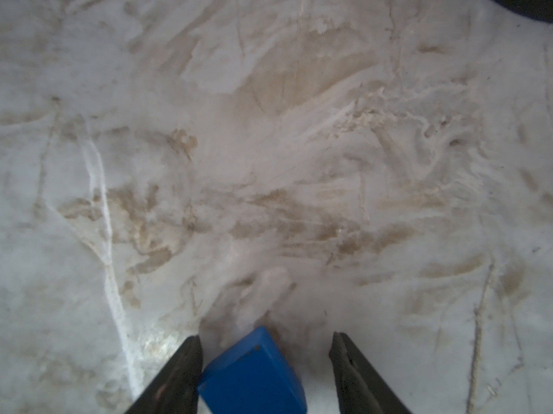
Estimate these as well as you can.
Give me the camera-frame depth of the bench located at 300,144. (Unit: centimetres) Approximately 10.3 cm
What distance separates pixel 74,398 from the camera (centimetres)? Approximately 9.4 cm
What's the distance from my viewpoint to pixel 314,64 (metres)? Approximately 0.105 m
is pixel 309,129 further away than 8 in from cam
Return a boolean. False
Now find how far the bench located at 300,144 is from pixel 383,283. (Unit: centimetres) Approximately 6.6 cm
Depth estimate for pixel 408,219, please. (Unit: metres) Approximately 0.101 m
